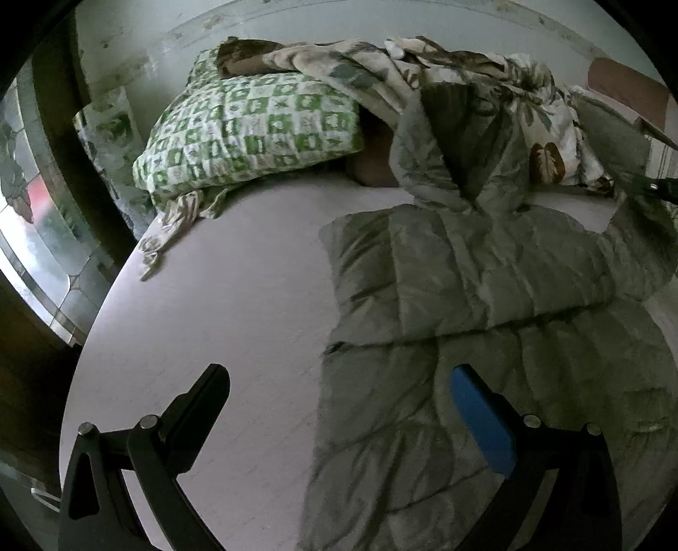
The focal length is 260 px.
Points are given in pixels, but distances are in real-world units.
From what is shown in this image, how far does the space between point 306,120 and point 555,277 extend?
1.426ft

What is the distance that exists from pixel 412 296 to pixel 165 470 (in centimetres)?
22.8

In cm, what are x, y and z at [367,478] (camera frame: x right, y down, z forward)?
(2.0, 13.1, 14.4)

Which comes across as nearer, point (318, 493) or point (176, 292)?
point (318, 493)

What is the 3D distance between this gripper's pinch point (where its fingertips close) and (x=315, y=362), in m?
0.125

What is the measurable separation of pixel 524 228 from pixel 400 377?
0.981 feet

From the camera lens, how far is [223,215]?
45.6 cm

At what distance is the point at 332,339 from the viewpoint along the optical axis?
241 millimetres

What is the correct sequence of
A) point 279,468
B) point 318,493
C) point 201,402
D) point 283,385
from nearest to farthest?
point 201,402 → point 318,493 → point 279,468 → point 283,385

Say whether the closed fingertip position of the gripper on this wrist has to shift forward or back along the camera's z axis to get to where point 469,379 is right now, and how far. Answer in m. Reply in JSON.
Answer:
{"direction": "back", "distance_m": 0.042}

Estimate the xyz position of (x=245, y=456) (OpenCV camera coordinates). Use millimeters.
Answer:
(-84, 152, 188)

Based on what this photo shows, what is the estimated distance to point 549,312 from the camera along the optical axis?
214 mm

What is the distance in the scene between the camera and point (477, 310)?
0.219 meters

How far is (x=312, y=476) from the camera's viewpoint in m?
0.156

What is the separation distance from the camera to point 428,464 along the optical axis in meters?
0.144

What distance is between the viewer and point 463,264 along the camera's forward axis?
25.6 cm

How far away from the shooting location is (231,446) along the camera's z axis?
19.6 centimetres

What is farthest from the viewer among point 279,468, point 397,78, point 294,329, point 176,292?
point 397,78

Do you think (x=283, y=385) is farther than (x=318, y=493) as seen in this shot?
Yes

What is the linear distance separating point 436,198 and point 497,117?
235 millimetres

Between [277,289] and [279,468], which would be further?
[277,289]

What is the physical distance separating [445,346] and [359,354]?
7.9 centimetres

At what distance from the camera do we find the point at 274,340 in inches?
10.63

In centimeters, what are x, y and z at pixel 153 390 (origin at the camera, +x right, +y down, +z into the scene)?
(-22.4, 12.3, 23.7)

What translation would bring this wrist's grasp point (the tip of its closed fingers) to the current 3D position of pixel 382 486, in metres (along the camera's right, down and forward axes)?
(0.030, 0.101, 0.008)

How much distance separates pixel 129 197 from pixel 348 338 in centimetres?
80.7

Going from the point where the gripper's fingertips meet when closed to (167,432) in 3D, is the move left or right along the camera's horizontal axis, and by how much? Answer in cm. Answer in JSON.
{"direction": "left", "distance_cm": 5.4}
